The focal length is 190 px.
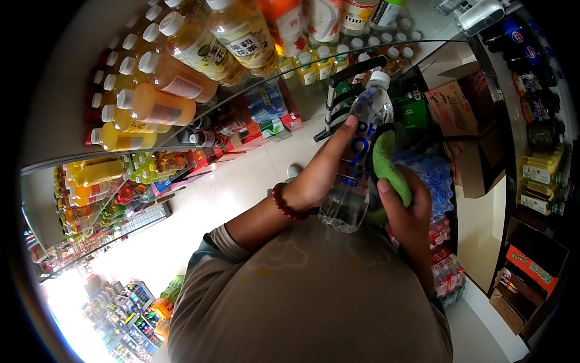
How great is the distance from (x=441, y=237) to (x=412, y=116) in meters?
0.820

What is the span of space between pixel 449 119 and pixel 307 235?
0.801m

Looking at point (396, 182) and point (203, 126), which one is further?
point (203, 126)

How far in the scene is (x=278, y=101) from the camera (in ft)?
2.583

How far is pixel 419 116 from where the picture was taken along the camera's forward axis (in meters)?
0.987

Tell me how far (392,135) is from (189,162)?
1096mm

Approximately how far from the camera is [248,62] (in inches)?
9.32

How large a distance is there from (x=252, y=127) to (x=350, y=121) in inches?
31.86

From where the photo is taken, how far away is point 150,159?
2.069ft

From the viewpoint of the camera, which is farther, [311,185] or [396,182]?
[311,185]

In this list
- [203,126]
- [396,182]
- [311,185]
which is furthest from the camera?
[203,126]

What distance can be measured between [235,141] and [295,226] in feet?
2.574

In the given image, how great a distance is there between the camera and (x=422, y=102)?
91.5cm

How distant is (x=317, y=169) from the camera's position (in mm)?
229

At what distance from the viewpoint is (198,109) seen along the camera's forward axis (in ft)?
1.848

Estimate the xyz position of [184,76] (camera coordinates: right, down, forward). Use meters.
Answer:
(-0.194, -0.173, 0.220)

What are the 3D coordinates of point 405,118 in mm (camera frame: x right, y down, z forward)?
(743, -465, 1153)

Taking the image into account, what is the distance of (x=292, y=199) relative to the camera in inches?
10.06

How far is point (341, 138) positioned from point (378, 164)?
55 mm

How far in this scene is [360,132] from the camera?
0.224 meters

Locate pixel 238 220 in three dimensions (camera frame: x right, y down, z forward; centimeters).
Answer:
(-11.7, 6.9, 31.4)

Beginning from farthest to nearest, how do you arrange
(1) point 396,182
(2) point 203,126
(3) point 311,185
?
1. (2) point 203,126
2. (3) point 311,185
3. (1) point 396,182
